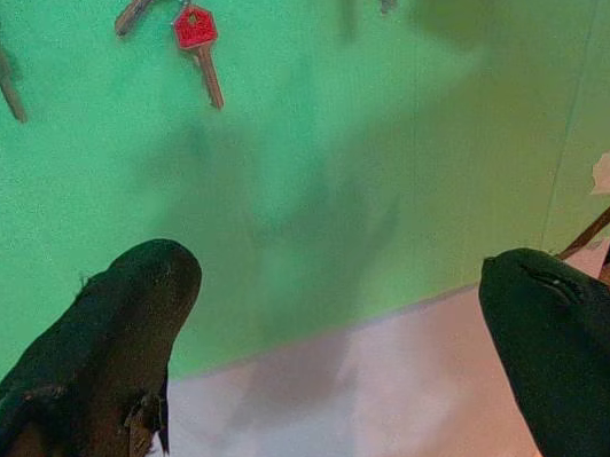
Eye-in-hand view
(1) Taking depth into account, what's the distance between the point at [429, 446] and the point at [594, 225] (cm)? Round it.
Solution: 33cm
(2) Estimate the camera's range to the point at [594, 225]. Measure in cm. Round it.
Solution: 40cm
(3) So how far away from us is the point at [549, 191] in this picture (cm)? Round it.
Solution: 36cm
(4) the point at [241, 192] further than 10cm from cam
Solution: Yes
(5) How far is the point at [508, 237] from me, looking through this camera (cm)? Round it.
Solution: 37cm
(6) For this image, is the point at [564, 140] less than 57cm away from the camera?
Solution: Yes
